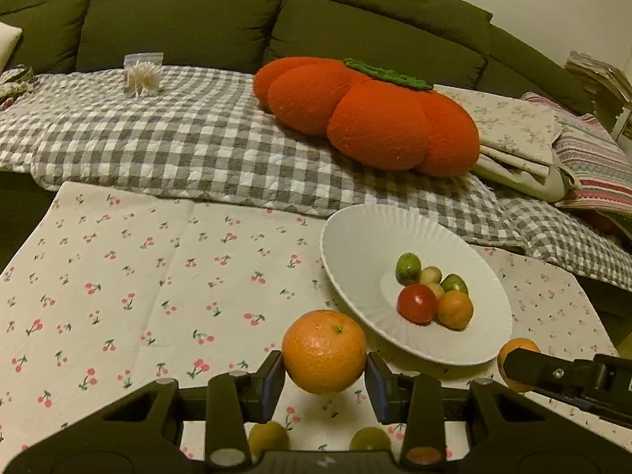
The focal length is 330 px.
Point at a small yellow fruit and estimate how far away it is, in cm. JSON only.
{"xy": [455, 312], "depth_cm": 28.1}
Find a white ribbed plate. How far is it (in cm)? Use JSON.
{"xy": [363, 241], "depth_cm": 33.7}
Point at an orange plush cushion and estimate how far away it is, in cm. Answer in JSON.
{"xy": [383, 123], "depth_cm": 35.0}
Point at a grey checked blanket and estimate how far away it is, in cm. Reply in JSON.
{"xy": [204, 140], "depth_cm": 35.4}
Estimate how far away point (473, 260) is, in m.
0.358
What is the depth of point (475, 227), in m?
0.431
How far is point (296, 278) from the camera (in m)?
0.306
